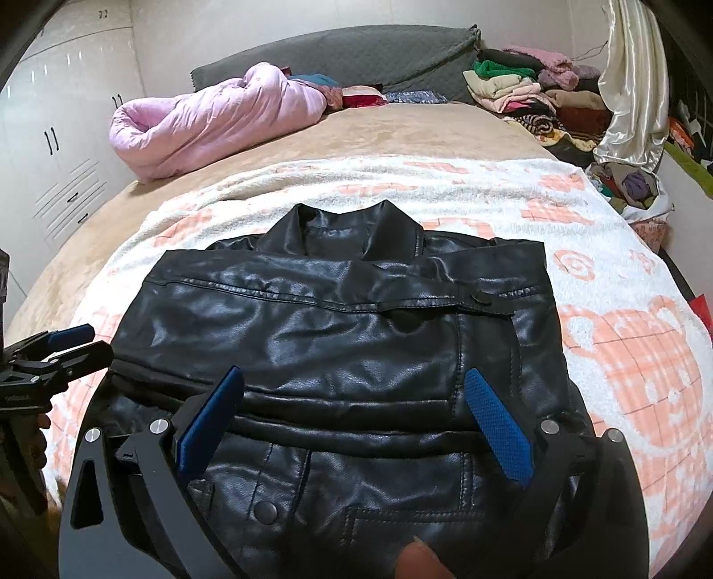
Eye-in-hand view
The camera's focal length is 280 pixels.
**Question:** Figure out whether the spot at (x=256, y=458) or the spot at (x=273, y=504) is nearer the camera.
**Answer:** The spot at (x=273, y=504), it seems.

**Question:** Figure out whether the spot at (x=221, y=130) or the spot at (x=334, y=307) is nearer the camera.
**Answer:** The spot at (x=334, y=307), it seems.

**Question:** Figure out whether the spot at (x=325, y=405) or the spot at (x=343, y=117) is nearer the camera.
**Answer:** The spot at (x=325, y=405), it seems.

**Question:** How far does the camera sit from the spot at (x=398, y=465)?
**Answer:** That's 146 millimeters.

